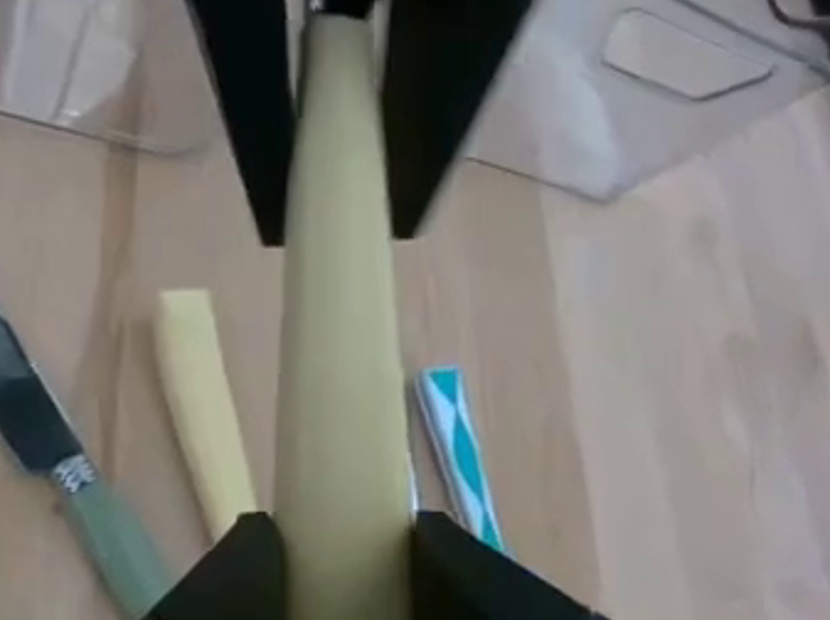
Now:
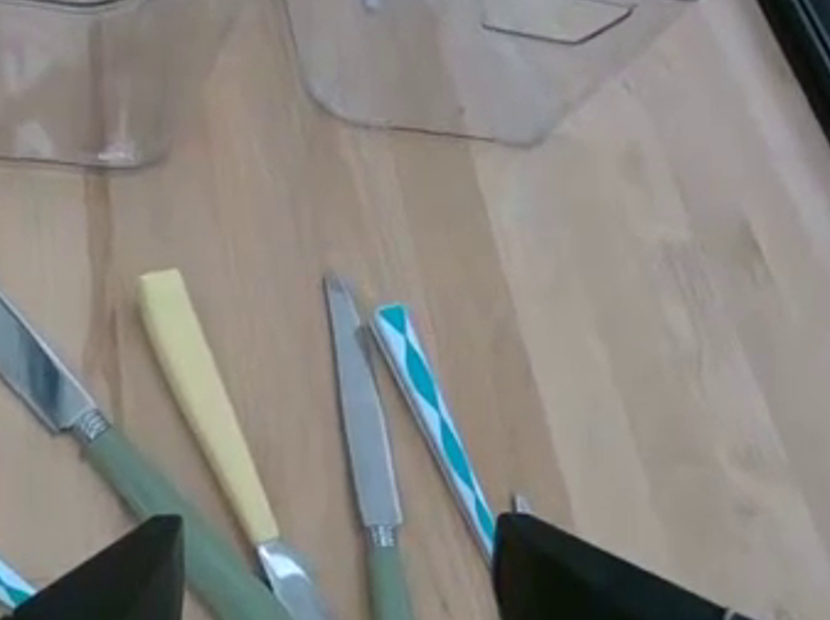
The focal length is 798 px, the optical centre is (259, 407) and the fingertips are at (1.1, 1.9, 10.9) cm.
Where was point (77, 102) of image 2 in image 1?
[114, 67]
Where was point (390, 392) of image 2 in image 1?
[428, 469]
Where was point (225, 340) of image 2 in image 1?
[248, 382]
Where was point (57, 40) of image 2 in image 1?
out of view
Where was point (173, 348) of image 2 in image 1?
[188, 384]
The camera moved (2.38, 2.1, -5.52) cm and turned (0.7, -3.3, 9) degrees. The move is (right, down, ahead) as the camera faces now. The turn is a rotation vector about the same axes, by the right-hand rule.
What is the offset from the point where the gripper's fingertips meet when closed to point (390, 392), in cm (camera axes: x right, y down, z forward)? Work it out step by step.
Match in image 1: (428, 469)
Lens distortion: small
With the camera's turn undone = (428, 469) rotated by (-0.7, 3.3, -9) degrees = (485, 448)
Shift in x = 485 - 390 = 95 px
Pixels from centre = 485 - 259 = 226 px
Depth = (focal length * move right - pixels from centre * move ahead) / shift = (798 * 2.38 - 226 * (-5.52)) / 95 = (1899.24 - (-1247.52)) / 95 = 3146.76 / 95 = 33.1 cm
Right of the camera = (x - centre x) * depth / focal length = (390 - 259) * 33.1 / 798 = 5.4 cm
Down from the camera = (y - centre y) * depth / focal length = (392 - 407) * 33.1 / 798 = -0.6 cm
Offset = (right, down, depth) - fingertips = (5.4, -0.6, 33.1) - (1.1, 1.9, 10.9) = (4.3, -2.5, 22.2) cm
Between the fingers? no
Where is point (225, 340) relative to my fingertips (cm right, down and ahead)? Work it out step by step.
Match in image 1: (248, 382)
Lens distortion: small
With the camera's turn undone = (248, 382) rotated by (-0.7, 3.3, -9) degrees = (291, 390)
Shift in x = 291 - 225 = 66 px
Pixels from centre = 291 - 259 = 32 px
Depth = (focal length * move right - pixels from centre * move ahead) / shift = (798 * 2.38 - 32 * (-5.52)) / 66 = (1899.24 - (-176.64)) / 66 = 2075.88 / 66 = 31.5 cm
Right of the camera = (x - centre x) * depth / focal length = (225 - 259) * 31.5 / 798 = -1.3 cm
Down from the camera = (y - centre y) * depth / focal length = (340 - 407) * 31.5 / 798 = -2.6 cm
Offset = (right, down, depth) - fingertips = (-1.3, -2.6, 31.5) - (1.1, 1.9, 10.9) = (-2.4, -4.5, 20.6) cm
Between the fingers? no
